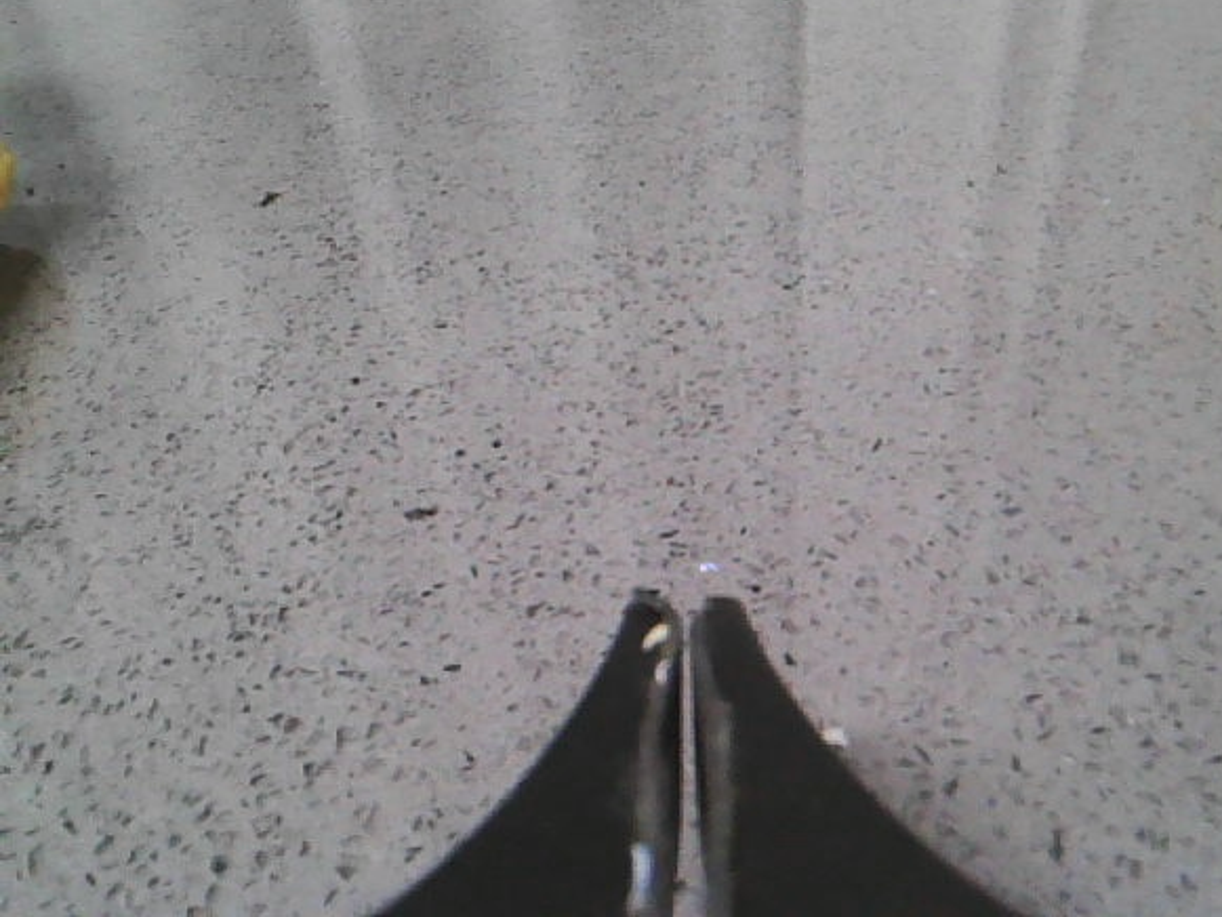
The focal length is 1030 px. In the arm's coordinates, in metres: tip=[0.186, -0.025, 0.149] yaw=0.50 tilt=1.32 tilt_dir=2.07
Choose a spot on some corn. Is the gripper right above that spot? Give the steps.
Corn: at (7, 173)
Where the gripper would land: (700, 862)
Error right in the picture ≈ -0.184 m
Error up in the picture ≈ 0.197 m
Picture right, in the arm's axes = (cos(yaw), sin(yaw)) = (cos(0.50), sin(0.50)) = (0.878, 0.479)
Picture up, in the arm's axes = (-sin(yaw), cos(yaw)) = (-0.479, 0.878)
Move = error right × picture right + error up × picture up = -0.184 × (0.878, 0.479) + 0.197 × (-0.479, 0.878) = (-0.256, 0.085) m
Target = tip + move = (0.186, -0.025) + (-0.256, 0.085) = (-0.070, 0.060) m
Distance to move = √((-0.256)² + 0.085²) = 0.270 m
Lined up (within 0.02 m)? 0.270 ≥ 0.02, so no
